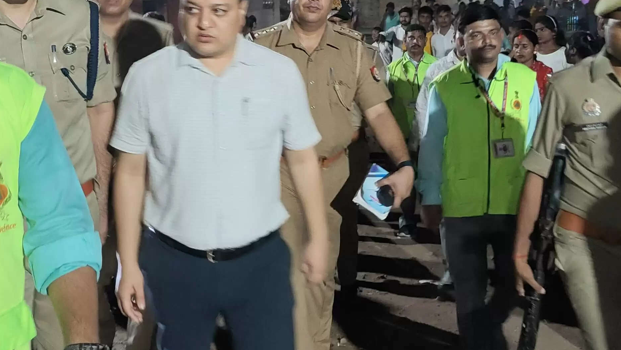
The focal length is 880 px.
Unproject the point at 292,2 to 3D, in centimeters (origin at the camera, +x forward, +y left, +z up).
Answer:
(493, 10, 97)

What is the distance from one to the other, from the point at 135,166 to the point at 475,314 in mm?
2284

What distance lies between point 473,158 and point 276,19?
3504 centimetres

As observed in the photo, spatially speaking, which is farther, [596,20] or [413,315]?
[596,20]

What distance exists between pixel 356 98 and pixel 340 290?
7.87ft

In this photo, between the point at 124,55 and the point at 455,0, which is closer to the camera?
the point at 124,55

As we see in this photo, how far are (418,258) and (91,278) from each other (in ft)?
19.7

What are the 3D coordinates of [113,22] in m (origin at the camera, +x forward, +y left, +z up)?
(5.14, 1.18, 0.91)

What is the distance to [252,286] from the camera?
333cm

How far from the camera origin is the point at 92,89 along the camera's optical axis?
3.94 m

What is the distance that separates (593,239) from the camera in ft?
12.6

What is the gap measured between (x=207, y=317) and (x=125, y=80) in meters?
1.00

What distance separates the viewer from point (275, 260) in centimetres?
341

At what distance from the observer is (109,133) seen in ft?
13.8

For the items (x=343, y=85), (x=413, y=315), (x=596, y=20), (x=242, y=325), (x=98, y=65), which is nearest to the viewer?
(x=242, y=325)

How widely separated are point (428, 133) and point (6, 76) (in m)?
3.37

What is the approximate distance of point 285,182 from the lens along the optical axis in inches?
180

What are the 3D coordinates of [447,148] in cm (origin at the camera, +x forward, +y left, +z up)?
(504, -76, 15)

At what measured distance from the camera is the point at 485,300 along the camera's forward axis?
4.97 m

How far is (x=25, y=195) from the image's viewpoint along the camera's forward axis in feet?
7.10

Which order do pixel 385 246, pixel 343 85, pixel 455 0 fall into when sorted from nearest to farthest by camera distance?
pixel 343 85
pixel 385 246
pixel 455 0

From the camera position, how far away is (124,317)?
20.1 feet
